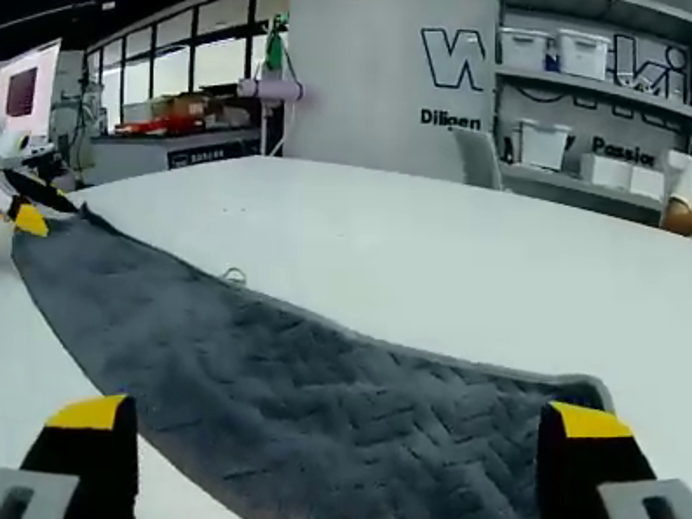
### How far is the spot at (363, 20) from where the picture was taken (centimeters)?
Somewhere near 229.5 cm.

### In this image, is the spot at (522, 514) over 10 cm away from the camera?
Yes

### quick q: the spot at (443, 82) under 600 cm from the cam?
Yes

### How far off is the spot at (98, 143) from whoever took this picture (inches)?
It's roughly 93.9 in from the lens.

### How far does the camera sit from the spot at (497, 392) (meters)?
0.207 m, roughly.

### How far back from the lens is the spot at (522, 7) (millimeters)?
It's about 1817 mm away.

